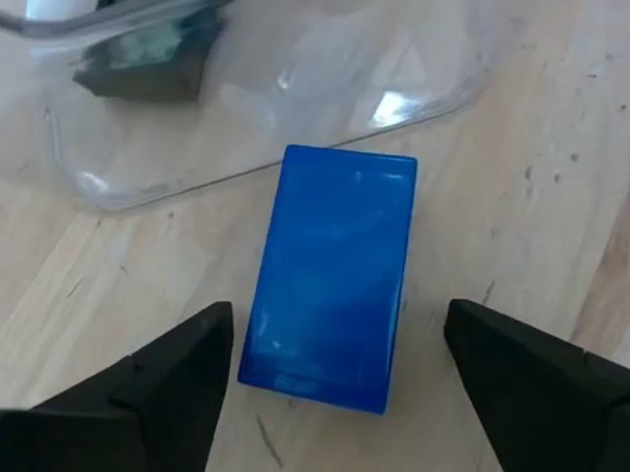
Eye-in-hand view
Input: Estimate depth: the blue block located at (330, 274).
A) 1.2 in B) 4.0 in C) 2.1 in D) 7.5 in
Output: B
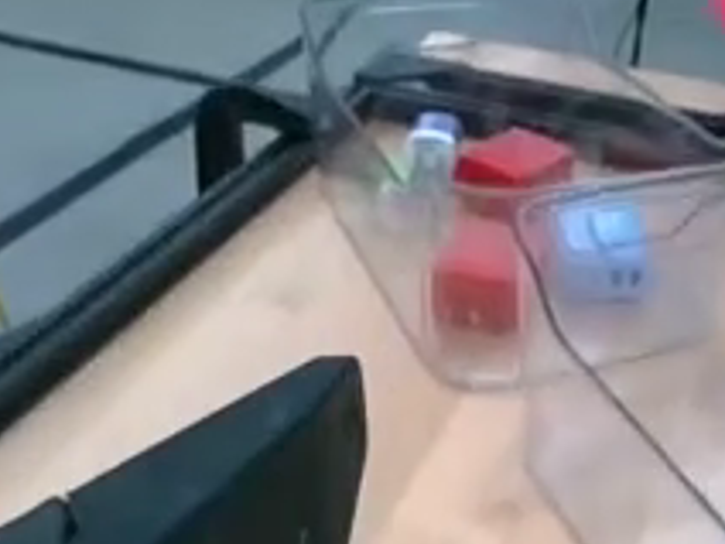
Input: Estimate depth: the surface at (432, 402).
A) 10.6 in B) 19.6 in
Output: B
